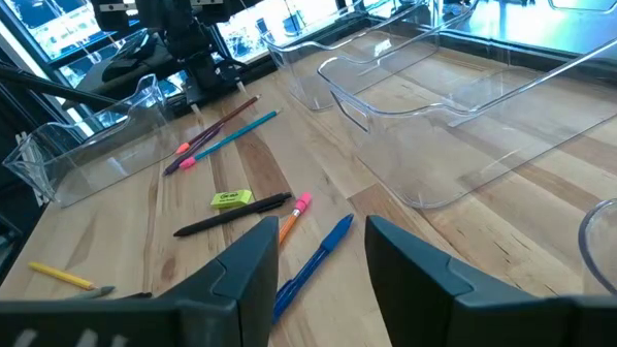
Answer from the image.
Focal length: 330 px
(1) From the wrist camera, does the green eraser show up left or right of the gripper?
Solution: Left
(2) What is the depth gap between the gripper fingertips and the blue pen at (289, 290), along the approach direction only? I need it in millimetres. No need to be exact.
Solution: Around 123 millimetres
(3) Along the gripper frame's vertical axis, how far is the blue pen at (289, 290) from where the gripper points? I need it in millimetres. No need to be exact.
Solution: Down: 129 millimetres
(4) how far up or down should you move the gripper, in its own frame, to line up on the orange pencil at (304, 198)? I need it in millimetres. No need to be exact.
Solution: Down: 94 millimetres
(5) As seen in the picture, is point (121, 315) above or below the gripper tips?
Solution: Below
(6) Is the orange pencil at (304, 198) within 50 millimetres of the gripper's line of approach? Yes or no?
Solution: No
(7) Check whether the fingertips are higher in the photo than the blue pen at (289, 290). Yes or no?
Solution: Yes
